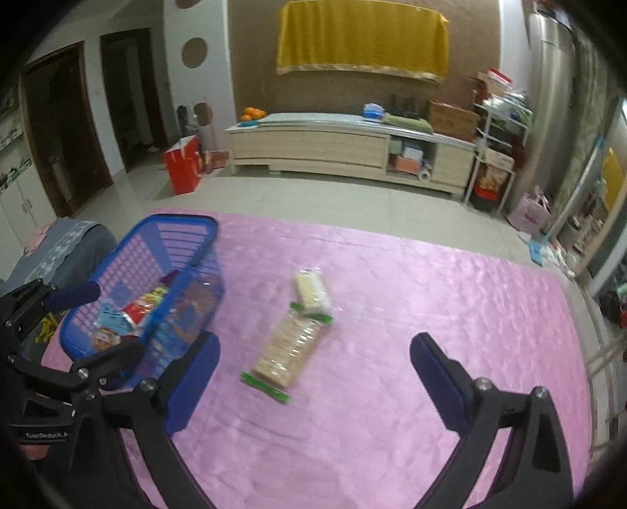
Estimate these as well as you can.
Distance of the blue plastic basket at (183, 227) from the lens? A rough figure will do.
0.32 meters
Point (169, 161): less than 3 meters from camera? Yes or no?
Yes
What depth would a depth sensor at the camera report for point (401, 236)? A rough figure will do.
1.13 meters
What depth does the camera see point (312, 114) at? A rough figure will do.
1.43 meters
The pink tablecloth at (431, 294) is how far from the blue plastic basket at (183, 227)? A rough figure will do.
0.41 meters
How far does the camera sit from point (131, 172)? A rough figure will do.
2.14 meters
